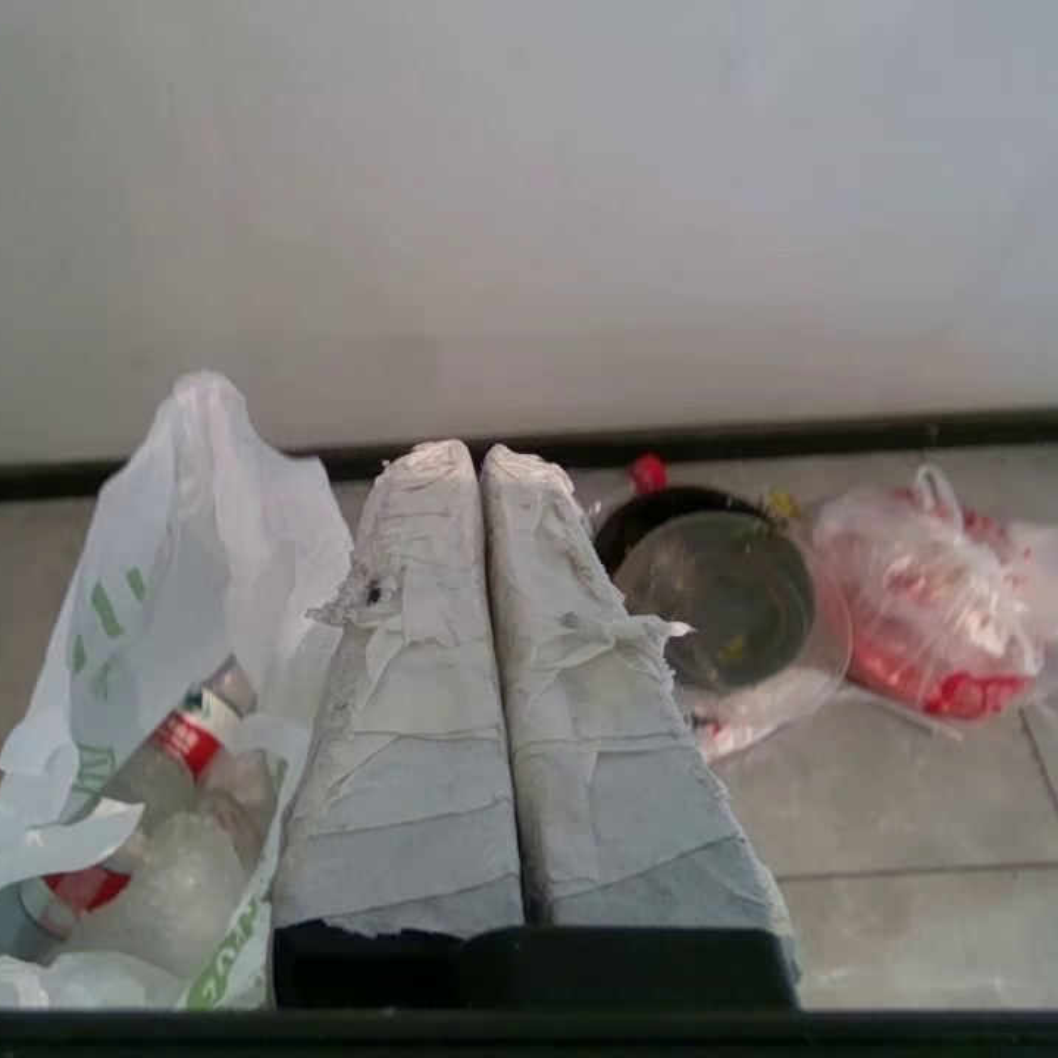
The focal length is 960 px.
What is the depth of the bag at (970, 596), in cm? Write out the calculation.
Actual span ≈ 18.8 cm
Endpoints: (924, 466), (1009, 706)
Apparent span = √((1009 - 924)² + (706 - 466)²) = 255 px
Depth = focal length × actual span / apparent span = 960 × 18.8 / 255 = 70.8 cm
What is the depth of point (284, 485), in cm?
50.3
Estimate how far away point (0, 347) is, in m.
0.702
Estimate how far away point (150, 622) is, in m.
0.517
